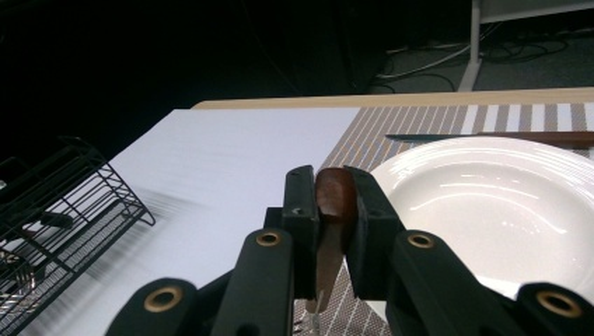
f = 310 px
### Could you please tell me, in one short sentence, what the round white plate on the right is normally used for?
It is normally used for serving food.

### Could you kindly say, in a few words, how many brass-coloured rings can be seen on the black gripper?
Four brass-coloured rings.

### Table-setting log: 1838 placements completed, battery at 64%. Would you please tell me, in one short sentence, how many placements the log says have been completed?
The log says 1838 placements have been completed.

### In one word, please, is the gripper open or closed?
Closed

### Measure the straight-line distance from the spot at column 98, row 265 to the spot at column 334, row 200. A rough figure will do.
420 millimetres

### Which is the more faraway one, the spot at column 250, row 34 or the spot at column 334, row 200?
the spot at column 250, row 34

